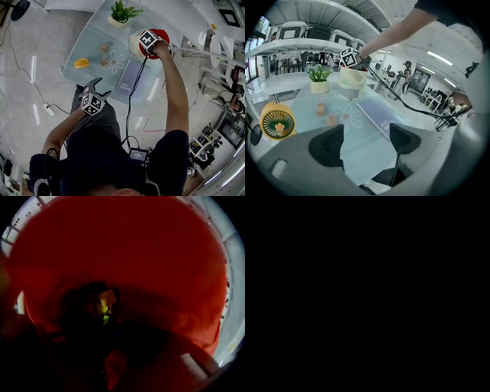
what's the real distance the grey notebook seen at (379,114) to the spot at pixel (363,52)
=> Roughly 336 millimeters.
whats closer to the camera the grey notebook seen at (379,114) or the spot at pixel (374,129)
=> The spot at pixel (374,129).
depth check: the spot at pixel (380,66) vs the spot at pixel (363,52), which is farther
=> The spot at pixel (380,66).
Report the depth value at the spot at pixel (318,111).
=> Roughly 188 millimeters.
